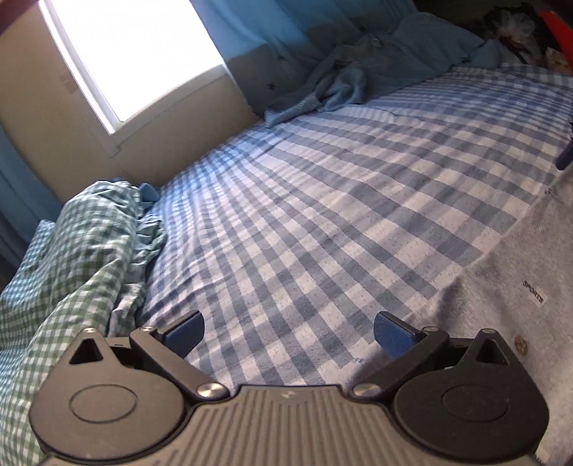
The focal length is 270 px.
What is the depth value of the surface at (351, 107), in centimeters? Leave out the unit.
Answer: 60.7
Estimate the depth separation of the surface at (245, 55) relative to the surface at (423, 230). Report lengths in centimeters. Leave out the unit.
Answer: 54.6
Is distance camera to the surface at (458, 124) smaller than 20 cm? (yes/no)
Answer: no
